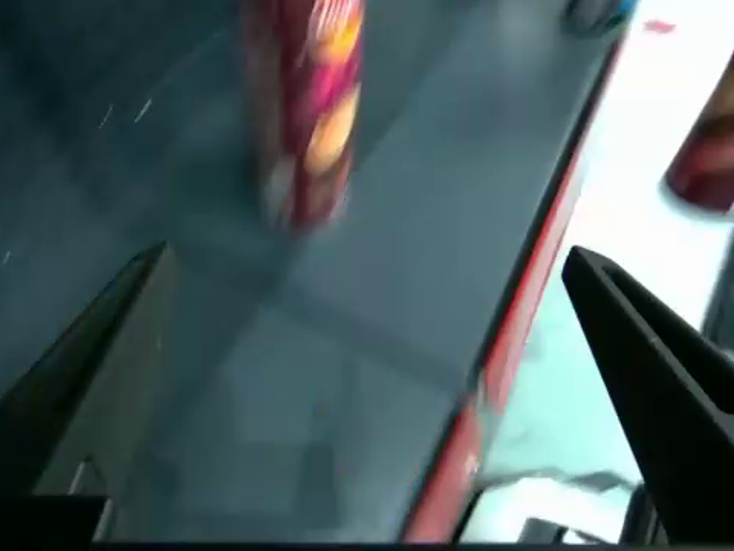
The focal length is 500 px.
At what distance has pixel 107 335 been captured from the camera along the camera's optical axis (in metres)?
0.09

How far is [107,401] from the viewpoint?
85 mm

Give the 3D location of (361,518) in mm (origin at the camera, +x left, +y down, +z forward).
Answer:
(3, 126, 260)

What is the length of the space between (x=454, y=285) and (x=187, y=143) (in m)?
0.24

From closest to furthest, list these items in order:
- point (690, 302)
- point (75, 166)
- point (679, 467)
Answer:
1. point (679, 467)
2. point (75, 166)
3. point (690, 302)

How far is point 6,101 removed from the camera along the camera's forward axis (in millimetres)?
275

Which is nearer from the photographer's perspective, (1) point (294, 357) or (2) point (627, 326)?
(2) point (627, 326)

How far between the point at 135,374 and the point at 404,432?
21.3 cm

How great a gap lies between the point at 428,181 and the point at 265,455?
232 mm

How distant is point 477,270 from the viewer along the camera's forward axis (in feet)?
1.15

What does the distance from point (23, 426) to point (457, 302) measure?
0.28 meters

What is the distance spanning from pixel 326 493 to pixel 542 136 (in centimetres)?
32.6

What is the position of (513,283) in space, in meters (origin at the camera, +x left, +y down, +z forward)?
(-0.098, 0.006, 0.348)

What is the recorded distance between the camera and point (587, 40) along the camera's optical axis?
1.680ft

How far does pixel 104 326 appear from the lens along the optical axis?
0.303ft

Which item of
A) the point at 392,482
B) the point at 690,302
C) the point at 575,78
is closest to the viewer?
the point at 392,482

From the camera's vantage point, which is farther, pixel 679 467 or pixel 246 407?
pixel 246 407

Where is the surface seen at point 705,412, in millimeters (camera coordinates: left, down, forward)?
(-53, 21, 82)

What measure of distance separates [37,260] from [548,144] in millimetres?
394

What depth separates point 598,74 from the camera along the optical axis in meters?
0.48

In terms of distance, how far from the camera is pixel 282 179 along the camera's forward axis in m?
0.32

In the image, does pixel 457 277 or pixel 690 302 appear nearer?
pixel 457 277

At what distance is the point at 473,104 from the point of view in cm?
44.8
